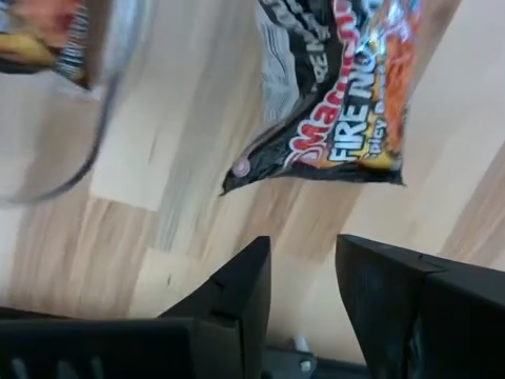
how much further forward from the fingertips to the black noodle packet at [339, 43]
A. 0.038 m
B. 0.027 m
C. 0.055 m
C
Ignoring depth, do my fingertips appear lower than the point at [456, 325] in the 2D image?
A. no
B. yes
A
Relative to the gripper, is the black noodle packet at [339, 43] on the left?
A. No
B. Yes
A
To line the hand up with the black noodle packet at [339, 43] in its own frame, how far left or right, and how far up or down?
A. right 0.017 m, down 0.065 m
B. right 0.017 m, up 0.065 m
B
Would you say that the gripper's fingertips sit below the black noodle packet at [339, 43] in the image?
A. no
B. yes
B
